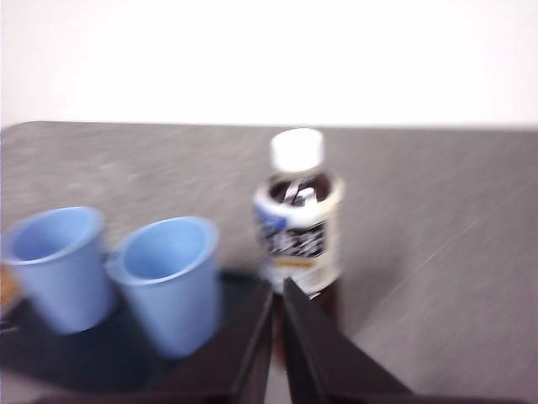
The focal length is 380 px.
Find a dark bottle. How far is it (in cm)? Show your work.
Location: (298, 222)
Edges: (254, 211), (339, 215)
Size in the image = √((339 - 254)² + (215 - 211)²) = 85 px
Actual size ≈ 5.8 cm
Depth = focal length × actual size / size in the image = 380 × 5.8 / 85 = 25.9 cm
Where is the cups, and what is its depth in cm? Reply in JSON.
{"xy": [58, 265], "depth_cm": 33.5}
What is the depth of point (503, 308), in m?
0.37
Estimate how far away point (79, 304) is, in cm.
36.8
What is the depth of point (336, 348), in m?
0.08
